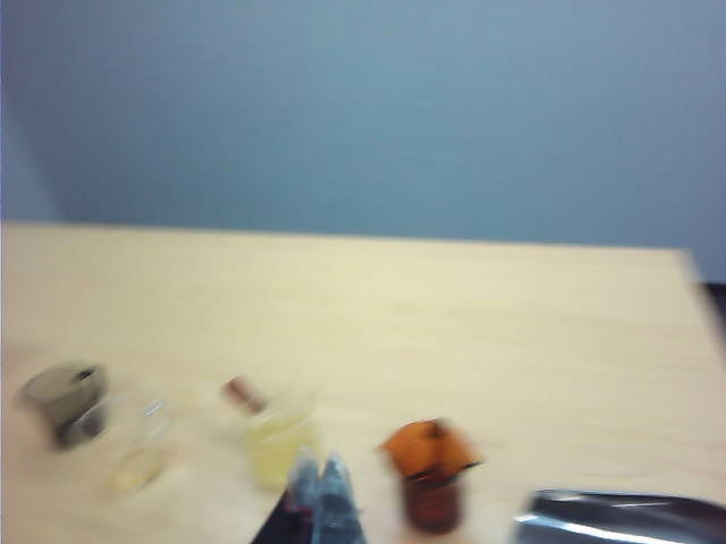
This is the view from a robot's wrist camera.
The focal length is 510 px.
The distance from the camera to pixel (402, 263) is 29.2 in.
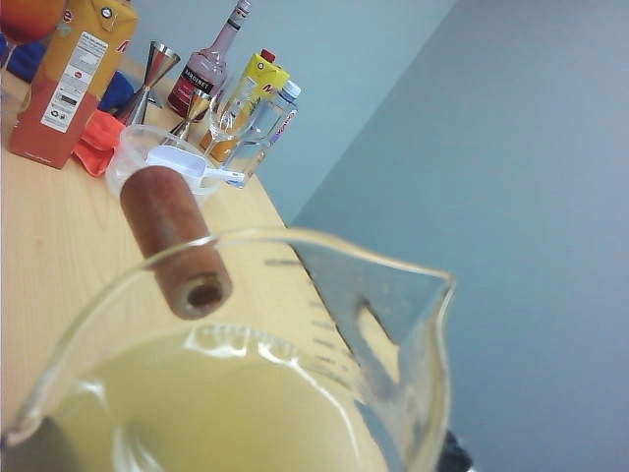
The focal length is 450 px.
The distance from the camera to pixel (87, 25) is 20.3 in.
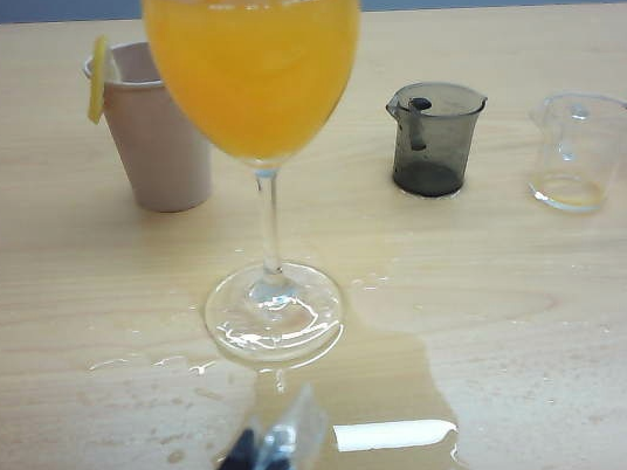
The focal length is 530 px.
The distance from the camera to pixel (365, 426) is 9.0 in.
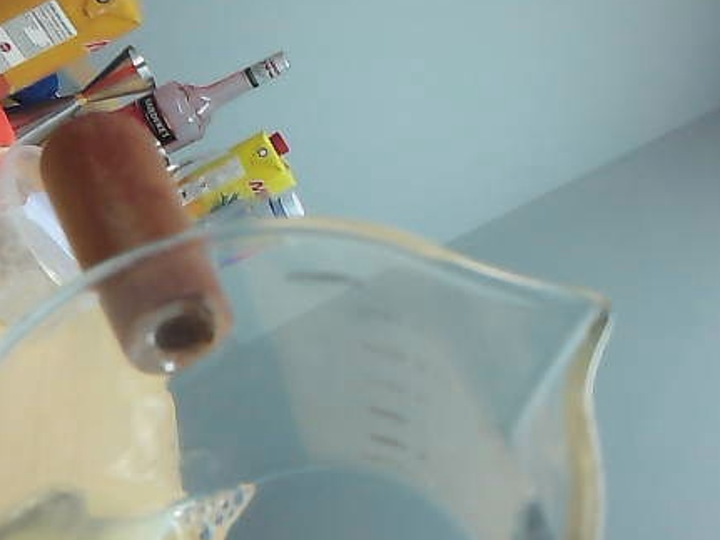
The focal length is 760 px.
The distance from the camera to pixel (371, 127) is 82.5 in.
